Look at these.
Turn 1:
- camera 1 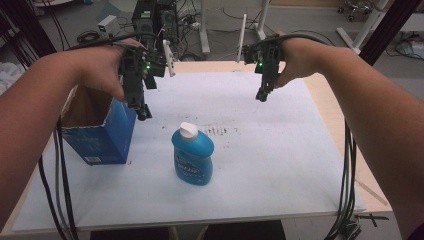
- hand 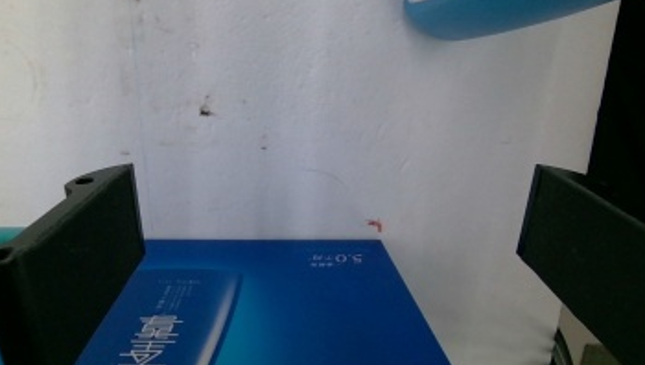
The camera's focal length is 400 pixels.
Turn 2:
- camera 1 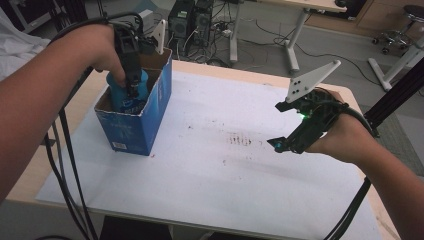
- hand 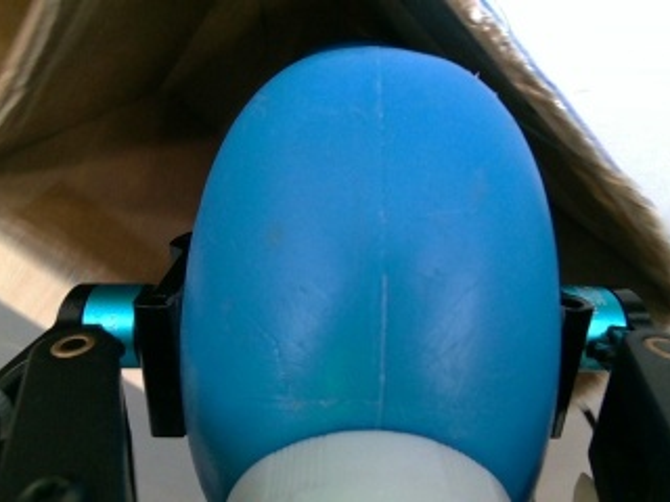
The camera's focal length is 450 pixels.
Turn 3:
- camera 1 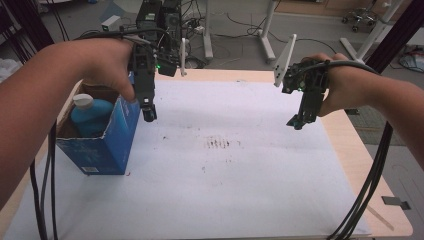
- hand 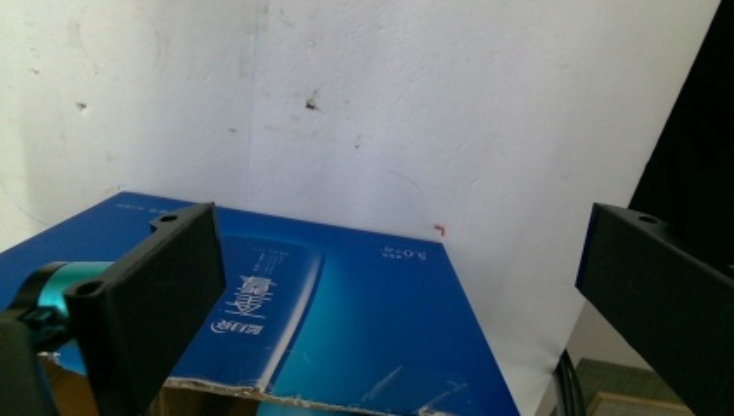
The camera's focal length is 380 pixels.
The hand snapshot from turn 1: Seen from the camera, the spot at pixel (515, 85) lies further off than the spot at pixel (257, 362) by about 10 cm.
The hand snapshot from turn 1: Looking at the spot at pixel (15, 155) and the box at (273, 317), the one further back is the spot at pixel (15, 155).
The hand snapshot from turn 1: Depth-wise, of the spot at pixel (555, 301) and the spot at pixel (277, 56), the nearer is the spot at pixel (277, 56).
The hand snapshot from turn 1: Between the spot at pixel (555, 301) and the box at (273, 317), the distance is 23 cm.
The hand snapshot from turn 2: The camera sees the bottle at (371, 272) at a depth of 7 cm.
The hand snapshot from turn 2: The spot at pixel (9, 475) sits 5 cm from the camera.
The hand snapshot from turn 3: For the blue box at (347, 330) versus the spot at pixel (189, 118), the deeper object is the spot at pixel (189, 118).
